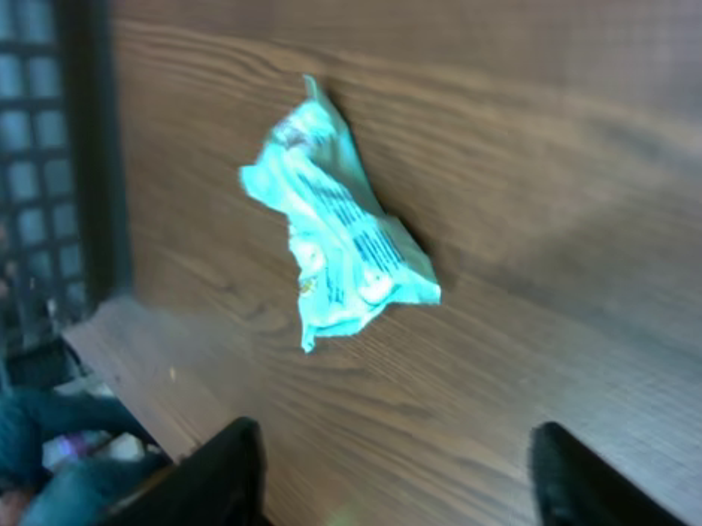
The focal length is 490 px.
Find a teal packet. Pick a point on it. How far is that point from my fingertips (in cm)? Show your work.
Where the fingertips would meet: at (406, 445), depth ≈ 9.5 cm
Teal packet: at (360, 256), depth ≈ 20.6 cm
Ahead = object depth - fingertip depth = 20.6 - 9.5 = 11.1 cm
Right of the fingertips ≈ -2.0 cm
Down from the fingertips ≈ -3.9 cm
Total distance = √(ahead² + right² + down²) = √(11.1² + (-2.0)² + (-3.9)²) = 11.9 cm
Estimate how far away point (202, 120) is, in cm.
32.2
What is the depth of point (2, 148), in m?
0.34
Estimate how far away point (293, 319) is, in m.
0.31
